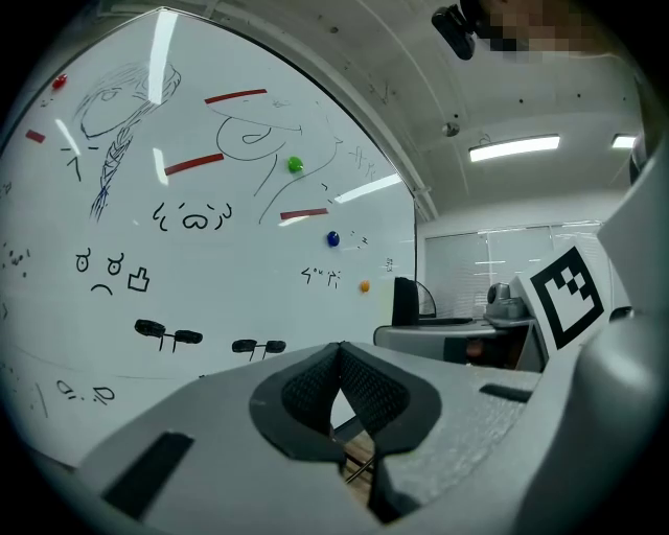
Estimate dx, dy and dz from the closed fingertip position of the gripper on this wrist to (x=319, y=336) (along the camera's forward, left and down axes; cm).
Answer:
(16.5, 3.8, 7.7)

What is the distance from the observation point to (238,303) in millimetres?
183

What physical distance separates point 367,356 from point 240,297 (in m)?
0.176

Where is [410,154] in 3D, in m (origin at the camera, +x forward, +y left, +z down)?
(1.966, -1.130, -1.707)

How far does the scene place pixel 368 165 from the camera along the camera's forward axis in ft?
1.417

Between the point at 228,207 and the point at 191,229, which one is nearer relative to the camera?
the point at 191,229

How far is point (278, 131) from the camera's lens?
0.223m

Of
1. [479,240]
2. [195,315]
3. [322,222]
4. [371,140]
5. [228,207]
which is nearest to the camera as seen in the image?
[195,315]

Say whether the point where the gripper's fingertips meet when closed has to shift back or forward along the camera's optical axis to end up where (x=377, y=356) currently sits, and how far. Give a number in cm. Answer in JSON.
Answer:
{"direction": "back", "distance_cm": 2.8}

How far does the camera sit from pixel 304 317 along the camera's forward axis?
255mm

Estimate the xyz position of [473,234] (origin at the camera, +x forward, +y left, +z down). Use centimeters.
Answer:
(227.0, -245.1, -56.8)

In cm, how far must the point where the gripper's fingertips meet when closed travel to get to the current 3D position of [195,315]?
17.5

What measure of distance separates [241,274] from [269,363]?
151 mm

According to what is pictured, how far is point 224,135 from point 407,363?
0.327m

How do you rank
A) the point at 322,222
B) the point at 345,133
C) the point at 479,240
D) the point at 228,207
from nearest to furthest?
the point at 228,207 → the point at 322,222 → the point at 345,133 → the point at 479,240

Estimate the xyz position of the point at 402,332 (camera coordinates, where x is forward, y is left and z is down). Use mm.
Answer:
(114, -53, 53)

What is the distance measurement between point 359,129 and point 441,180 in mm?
2859

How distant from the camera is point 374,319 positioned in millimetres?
411

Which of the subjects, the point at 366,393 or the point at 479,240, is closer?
the point at 366,393

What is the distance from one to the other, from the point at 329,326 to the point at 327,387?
0.706ft

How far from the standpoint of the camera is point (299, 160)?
0.245 m

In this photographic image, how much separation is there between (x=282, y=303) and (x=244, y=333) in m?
0.070

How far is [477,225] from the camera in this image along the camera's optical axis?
7.256ft

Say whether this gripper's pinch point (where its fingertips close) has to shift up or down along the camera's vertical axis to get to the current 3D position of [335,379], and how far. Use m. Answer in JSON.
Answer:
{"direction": "down", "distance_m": 0.023}

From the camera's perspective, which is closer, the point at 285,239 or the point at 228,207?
the point at 228,207

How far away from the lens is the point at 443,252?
2576 millimetres

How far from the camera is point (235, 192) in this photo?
0.182 m
